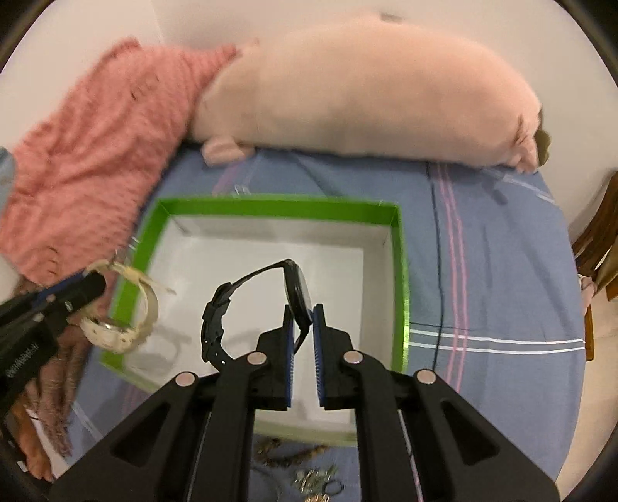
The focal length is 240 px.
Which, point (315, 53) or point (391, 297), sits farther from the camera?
point (315, 53)

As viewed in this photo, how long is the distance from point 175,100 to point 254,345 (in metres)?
0.405

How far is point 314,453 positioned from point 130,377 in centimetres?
19.1

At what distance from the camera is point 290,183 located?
0.336 meters

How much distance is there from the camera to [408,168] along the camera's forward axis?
0.333 m

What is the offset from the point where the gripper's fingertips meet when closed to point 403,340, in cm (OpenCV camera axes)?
(7.0, 2.7, 2.5)

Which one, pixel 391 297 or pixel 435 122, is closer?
pixel 391 297

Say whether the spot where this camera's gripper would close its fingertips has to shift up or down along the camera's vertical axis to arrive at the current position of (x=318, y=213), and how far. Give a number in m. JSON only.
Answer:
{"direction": "up", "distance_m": 0.076}

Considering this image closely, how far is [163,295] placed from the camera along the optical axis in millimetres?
266

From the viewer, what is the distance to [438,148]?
282mm

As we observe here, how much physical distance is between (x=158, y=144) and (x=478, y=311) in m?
0.525

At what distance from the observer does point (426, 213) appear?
29.0 centimetres

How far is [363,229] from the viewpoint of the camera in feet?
0.813

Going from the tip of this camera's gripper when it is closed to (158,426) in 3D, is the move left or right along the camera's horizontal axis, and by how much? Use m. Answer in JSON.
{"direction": "left", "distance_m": 0.046}

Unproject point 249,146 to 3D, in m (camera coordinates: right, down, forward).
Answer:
(-0.095, -0.183, 0.375)

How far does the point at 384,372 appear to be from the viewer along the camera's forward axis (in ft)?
0.228

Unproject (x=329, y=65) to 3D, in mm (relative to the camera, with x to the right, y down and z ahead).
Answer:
(33, -255, 251)

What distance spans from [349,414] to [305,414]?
43 millimetres

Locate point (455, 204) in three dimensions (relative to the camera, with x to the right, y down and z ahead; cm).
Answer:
(21.9, -6.9, 29.3)

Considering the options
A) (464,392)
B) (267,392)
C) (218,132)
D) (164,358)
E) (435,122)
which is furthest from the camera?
(218,132)

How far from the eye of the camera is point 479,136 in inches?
9.33

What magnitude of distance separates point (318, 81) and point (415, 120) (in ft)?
0.459

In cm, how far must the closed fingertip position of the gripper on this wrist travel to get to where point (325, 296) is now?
12.2

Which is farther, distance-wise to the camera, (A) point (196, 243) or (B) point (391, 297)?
(A) point (196, 243)

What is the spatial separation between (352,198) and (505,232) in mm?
245

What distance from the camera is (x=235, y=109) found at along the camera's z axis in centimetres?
32.2

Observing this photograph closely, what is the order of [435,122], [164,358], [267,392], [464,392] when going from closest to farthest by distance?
[267,392] → [464,392] → [164,358] → [435,122]
